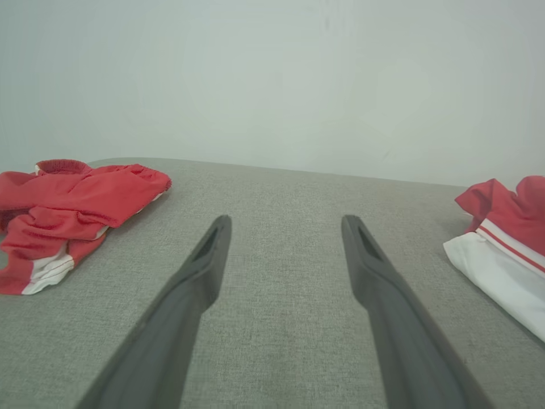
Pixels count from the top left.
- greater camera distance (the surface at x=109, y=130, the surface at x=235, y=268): surface at x=109, y=130
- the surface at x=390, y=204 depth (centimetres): 38.4
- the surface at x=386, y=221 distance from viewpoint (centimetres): 33.6
